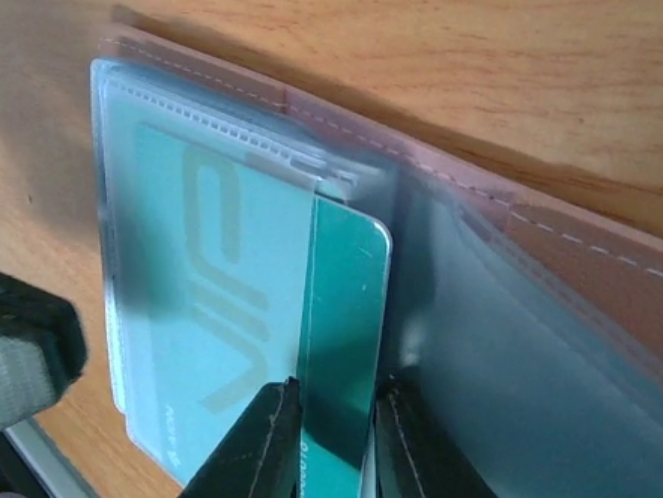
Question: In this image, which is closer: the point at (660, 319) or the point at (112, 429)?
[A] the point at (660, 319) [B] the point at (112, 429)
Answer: [A] the point at (660, 319)

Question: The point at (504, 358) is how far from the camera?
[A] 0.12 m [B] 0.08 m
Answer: [B] 0.08 m

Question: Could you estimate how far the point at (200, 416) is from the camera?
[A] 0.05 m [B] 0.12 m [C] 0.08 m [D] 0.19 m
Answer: [B] 0.12 m

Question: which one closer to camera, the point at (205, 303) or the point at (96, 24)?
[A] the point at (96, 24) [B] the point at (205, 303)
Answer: [B] the point at (205, 303)

